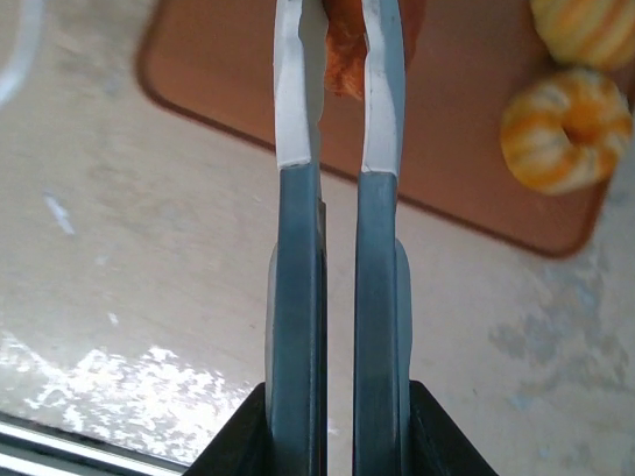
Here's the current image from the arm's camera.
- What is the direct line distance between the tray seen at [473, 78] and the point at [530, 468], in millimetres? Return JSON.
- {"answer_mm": 323}
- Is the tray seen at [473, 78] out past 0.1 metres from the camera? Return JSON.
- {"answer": true}
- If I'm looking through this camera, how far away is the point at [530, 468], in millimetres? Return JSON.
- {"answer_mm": 363}
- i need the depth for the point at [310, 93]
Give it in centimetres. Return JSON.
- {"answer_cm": 9.6}
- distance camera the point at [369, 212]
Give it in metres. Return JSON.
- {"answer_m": 0.083}
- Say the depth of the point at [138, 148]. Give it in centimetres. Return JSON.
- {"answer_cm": 34.8}
